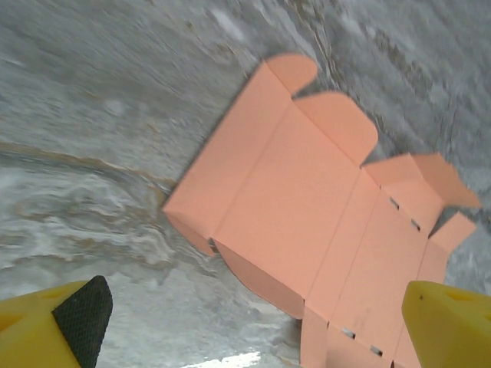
Question: my fingertips and the box seen at (307, 207), less than 13 cm apart? (yes/no)
Answer: no

